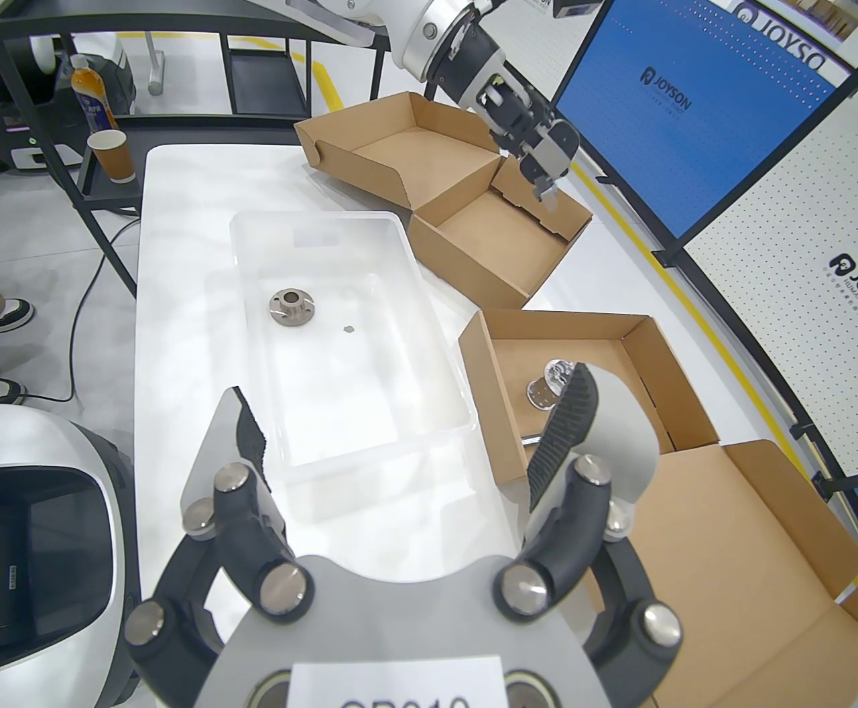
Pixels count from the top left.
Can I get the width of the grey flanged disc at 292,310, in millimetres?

Just about 53 millimetres.

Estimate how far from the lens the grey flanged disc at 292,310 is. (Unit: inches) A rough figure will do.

About 15 inches.

